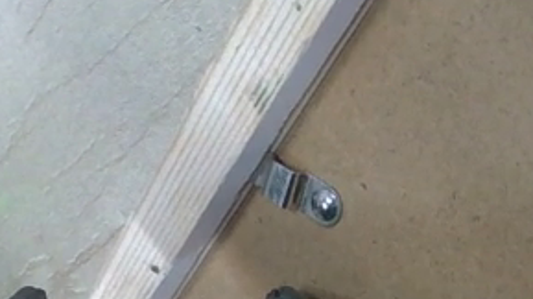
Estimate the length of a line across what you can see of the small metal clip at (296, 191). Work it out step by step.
Physical size: about 1.7 cm
Endpoints: (259, 175), (342, 212)
Apparent size = sqrt((342 - 259)^2 + (212 - 175)^2) = 91 px
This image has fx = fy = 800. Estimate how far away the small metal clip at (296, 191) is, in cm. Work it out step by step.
Distance from the camera = focal length * physical size / apparent size = 800 * 1.7 / 91 = 14.9 cm
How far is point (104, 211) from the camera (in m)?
0.21
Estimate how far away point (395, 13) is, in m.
0.12
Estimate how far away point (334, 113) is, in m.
0.14
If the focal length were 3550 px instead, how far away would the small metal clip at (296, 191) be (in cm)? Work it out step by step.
Distance from the camera = focal length * physical size / apparent size = 3550 * 1.7 / 91 = 66.3 cm
